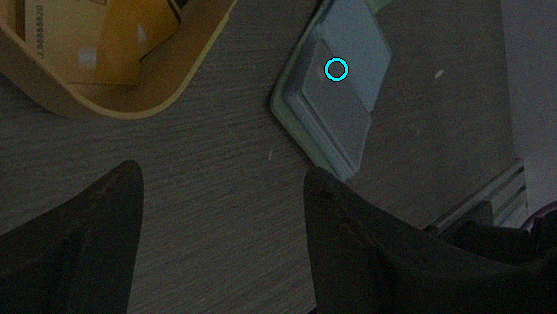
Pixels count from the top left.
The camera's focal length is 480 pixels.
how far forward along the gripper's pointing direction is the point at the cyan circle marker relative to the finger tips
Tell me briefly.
About 16.5 centimeters, forward only.
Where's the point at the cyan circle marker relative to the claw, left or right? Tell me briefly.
The answer is right.
